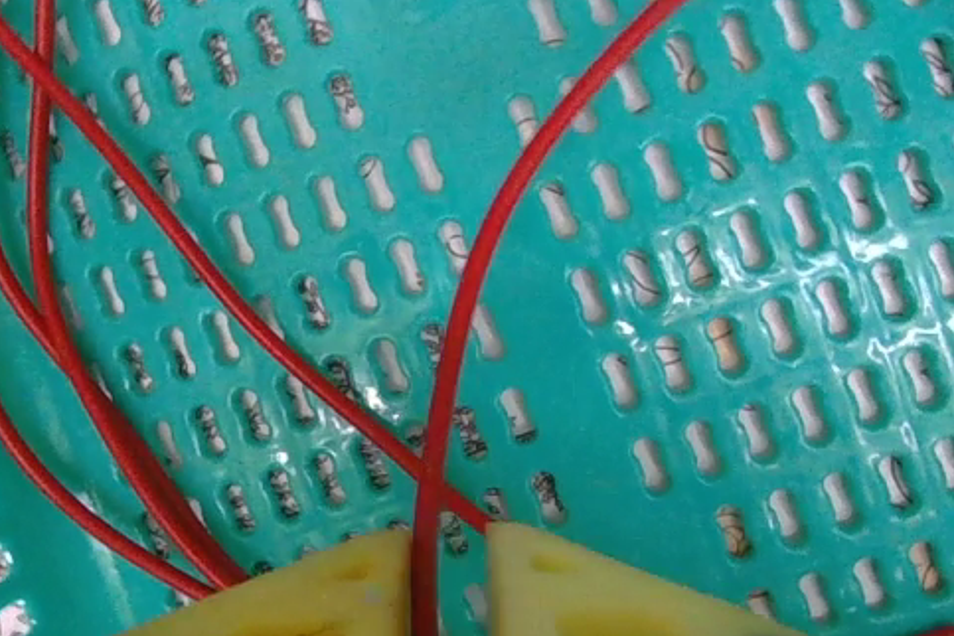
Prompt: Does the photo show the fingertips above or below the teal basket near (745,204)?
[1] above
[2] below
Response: 2

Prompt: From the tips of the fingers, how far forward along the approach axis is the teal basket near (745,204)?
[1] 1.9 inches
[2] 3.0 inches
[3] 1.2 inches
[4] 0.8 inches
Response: 1

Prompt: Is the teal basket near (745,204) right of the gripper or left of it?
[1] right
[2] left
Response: 1

